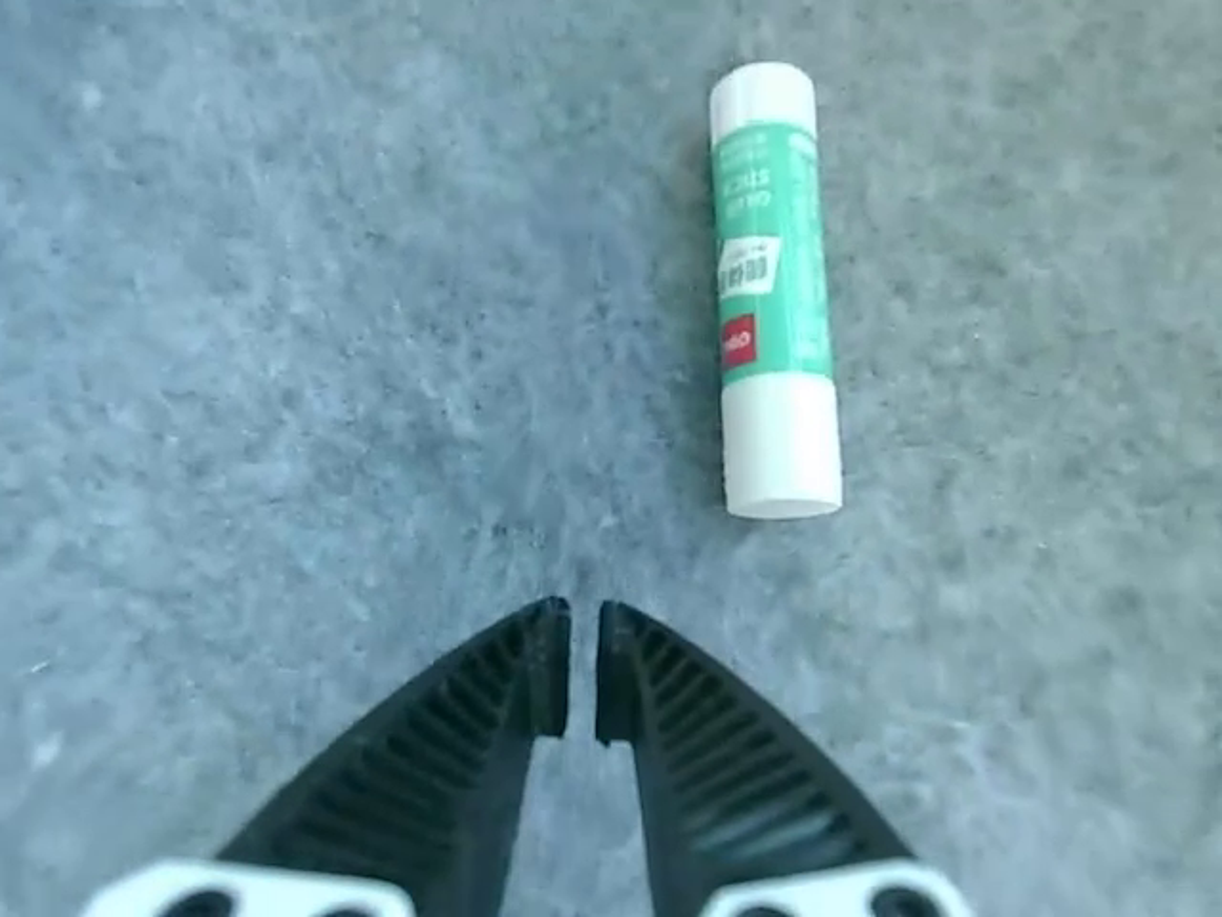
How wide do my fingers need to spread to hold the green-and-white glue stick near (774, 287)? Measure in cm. 1.9 cm.
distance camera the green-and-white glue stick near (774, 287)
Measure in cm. 15.0 cm.
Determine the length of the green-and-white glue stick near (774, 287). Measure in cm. 8.6 cm.
